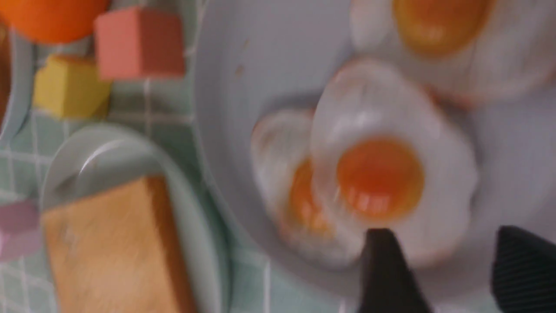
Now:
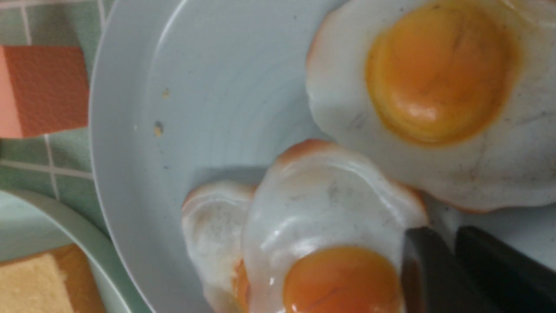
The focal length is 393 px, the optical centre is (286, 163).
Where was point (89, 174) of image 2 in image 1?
[178, 115]
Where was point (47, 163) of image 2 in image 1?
[144, 112]
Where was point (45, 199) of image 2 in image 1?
[144, 136]
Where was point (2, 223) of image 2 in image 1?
[105, 164]
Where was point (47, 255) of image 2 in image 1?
[143, 177]
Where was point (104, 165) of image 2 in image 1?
[192, 101]
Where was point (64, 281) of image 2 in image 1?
[151, 199]
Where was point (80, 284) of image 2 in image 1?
[164, 202]
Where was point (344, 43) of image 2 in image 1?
out of view
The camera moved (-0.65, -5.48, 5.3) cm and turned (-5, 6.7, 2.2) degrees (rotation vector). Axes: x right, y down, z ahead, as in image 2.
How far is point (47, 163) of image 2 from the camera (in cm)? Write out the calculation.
Match in image 1: (144, 112)
Lens distortion: small
With the camera's turn undone = (144, 112) rotated by (5, -6.7, -2.2) degrees = (84, 80)
Parallax in y = 80 - 163 = -83 px
Pixels from centre = 80 - 163 = -83 px
Depth = (focal length * move down - pixels from centre * move ahead) / parallax = (393 * (-5.48) - (-83) * 5.3) / (-83) = (-2153.64 - (-439.9)) / (-83) = -1713.74 / (-83) = 20.6 cm
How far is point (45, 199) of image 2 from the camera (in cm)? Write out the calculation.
Match in image 1: (144, 136)
Lens distortion: small
With the camera's turn undone = (144, 136) rotated by (5, -6.7, -2.2) degrees = (86, 106)
Parallax in y = 106 - 199 = -93 px
Pixels from centre = 106 - 163 = -57 px
Depth = (focal length * move down - pixels from centre * move ahead) / parallax = (393 * (-5.48) - (-57) * 5.3) / (-93) = (-2153.64 - (-302.1)) / (-93) = -1851.54 / (-93) = 19.9 cm
